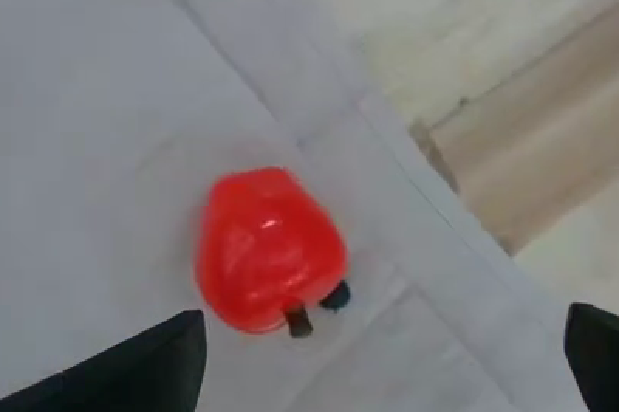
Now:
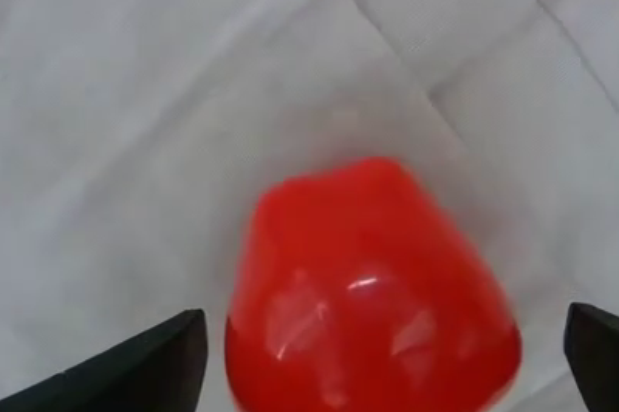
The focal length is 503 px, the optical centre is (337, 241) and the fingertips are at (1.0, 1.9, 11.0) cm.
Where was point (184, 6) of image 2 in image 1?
[166, 92]
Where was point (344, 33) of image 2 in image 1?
[250, 110]
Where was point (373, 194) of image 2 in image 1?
[271, 183]
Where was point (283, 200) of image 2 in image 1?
[226, 185]
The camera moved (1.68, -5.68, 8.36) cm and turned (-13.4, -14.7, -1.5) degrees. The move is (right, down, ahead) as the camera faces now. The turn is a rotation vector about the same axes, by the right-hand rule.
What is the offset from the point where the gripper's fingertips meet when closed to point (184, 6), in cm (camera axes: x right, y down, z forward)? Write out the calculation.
Same point in image 1: (166, 92)
Lens distortion: small
Corrected for the turn = (166, 92) rotated by (13.4, 14.7, 1.5) degrees = (297, -39)
Shift in x = 297 - 184 = 113 px
Pixels from centre = 297 - 337 = -40 px
Depth = (focal length × move right - pixels from centre × move ahead) / shift = (503 × 1.68 - (-40) × 8.36) / 113 = (845.04 - (-334.4)) / 113 = 1179.44 / 113 = 10.4 cm
Right of the camera = (x - centre x) × depth / focal length = (184 - 337) × 10.4 / 503 = -3.2 cm
Down from the camera = (y - centre y) × depth / focal length = (6 - 241) × 10.4 / 503 = -4.9 cm
Offset = (right, down, depth) - fingertips = (-3.2, -4.9, 10.4) - (1.0, 1.9, 11.0) = (-4.2, -6.8, -0.6) cm
Between the fingers? no
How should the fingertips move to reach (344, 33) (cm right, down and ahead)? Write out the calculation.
Same point in image 1: (250, 110)
Lens distortion: small
Corrected for the turn = (250, 110) rotated by (13.4, 14.7, 1.5) degrees = (384, -25)
Shift in y = -25 - 33 = -58 px
Pixels from centre = -25 - 241 = -266 px
Depth = (focal length × move down - pixels from centre × move ahead) / shift = (503 × (-5.68) - (-266) × 8.36) / (-58) = (-2857.04 - (-2223.76)) / (-58) = -633.28 / (-58) = 10.9 cm
Right of the camera = (x - centre x) × depth / focal length = (344 - 337) × 10.9 / 503 = 0.2 cm
Down from the camera = (y - centre y) × depth / focal length = (33 - 241) × 10.9 / 503 = -4.5 cm
Offset = (right, down, depth) - fingertips = (0.2, -4.5, 10.9) - (1.0, 1.9, 11.0) = (-0.8, -6.4, -0.1) cm
Between the fingers? no
